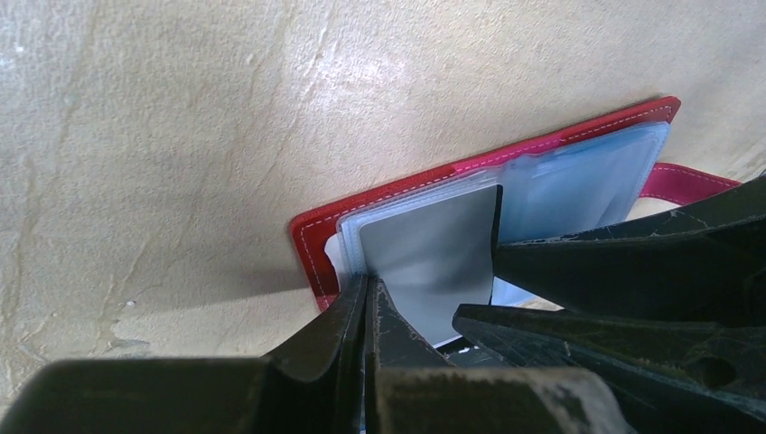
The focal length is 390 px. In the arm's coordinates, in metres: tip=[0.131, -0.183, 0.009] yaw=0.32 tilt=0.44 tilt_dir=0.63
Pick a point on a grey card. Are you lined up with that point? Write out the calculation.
Grey card: pixel (426, 246)
Going straight down, the gripper lands at: (362, 273)
Gap right in the image ≈ 0.023 m
Gap up in the image ≈ 0.012 m
Image right, in the arm's axes = (cos(yaw), sin(yaw)) = (cos(0.32), sin(0.32)) = (0.949, 0.315)
Image up, in the arm's axes = (-sin(yaw), cos(yaw)) = (-0.315, 0.949)
Move = gap right × image right + gap up × image up = 0.023 × (0.949, 0.315) + 0.012 × (-0.315, 0.949) = (0.018, 0.019) m
Target = tip + move = (0.131, -0.183) + (0.018, 0.019) = (0.149, -0.164) m
Length of the move = √(0.018² + 0.019²) = 0.026 m
Lined up (within 0.02 m)? 0.026 ≥ 0.02, so no
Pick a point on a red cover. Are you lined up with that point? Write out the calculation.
Red cover: pixel (679, 184)
Going straight down, the gripper lands at: (362, 273)
Gap right in the image ≈ 0.164 m
Gap up in the image ≈ 0.006 m
Image right, in the arm's axes = (cos(yaw), sin(yaw)) = (cos(0.32), sin(0.32)) = (0.949, 0.315)
Image up, in the arm's axes = (-sin(yaw), cos(yaw)) = (-0.315, 0.949)
Move = gap right × image right + gap up × image up = 0.164 × (0.949, 0.315) + 0.006 × (-0.315, 0.949) = (0.154, 0.057) m
Target = tip + move = (0.131, -0.183) + (0.154, 0.057) = (0.285, -0.126) m
Length of the move = √(0.154² + 0.057²) = 0.164 m
Lined up (within 0.02 m)? 0.164 ≥ 0.02, so no
